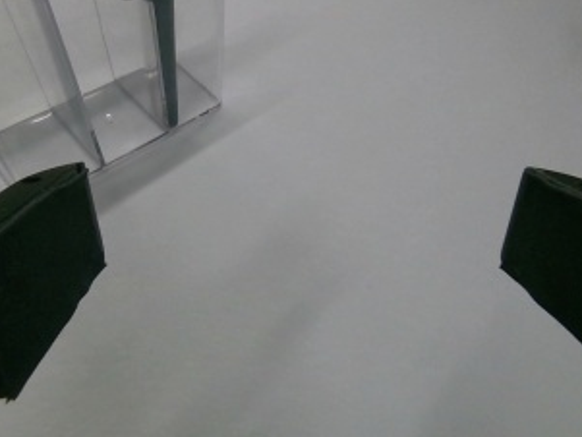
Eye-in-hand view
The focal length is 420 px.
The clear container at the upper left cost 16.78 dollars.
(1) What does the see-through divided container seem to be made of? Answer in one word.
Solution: Plastic
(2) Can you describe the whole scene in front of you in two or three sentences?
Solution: My two dark gripper fingers are open at the left and right edges of the view, with nothing between them but a plain, pale grey surface. At the upper left stands a clear container with dividers, and a flat, dark greenish-grey item is upright in one of its compartments. Soft shadows fall across the surface.
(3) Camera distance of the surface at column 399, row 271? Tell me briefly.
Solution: About 21.4cm.
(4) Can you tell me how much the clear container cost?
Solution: 16.78 dollars
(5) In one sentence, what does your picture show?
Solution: It shows a clear, divided container holding a thin dark item on a pale surface, with my open dark gripper fingers on either side.
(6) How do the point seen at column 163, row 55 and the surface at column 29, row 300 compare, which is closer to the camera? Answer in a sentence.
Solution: The surface at column 29, row 300 sits closer.
